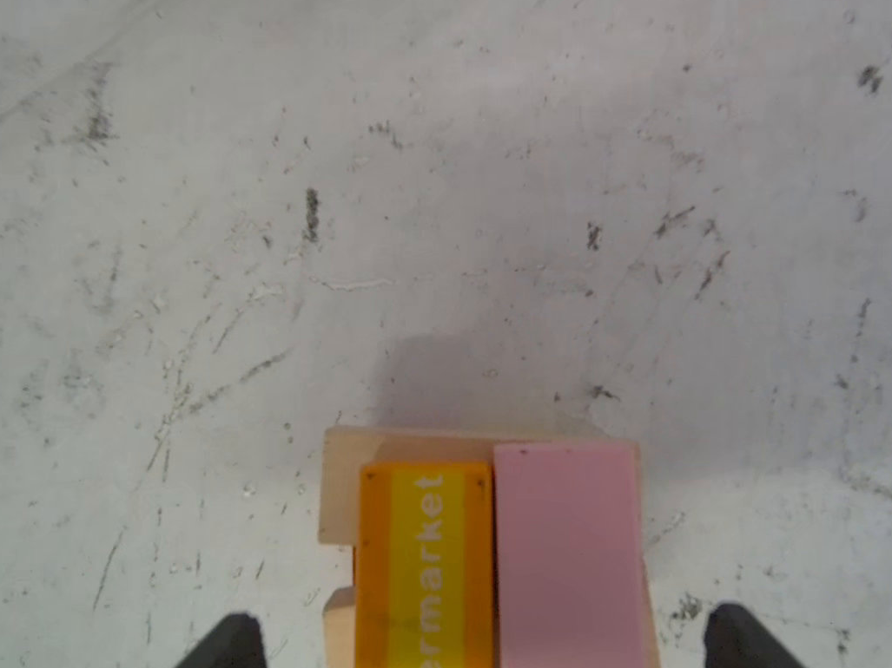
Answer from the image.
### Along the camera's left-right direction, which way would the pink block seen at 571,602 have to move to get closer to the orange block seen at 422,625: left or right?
Left

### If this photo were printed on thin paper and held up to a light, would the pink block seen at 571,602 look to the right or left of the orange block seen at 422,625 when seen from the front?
Right

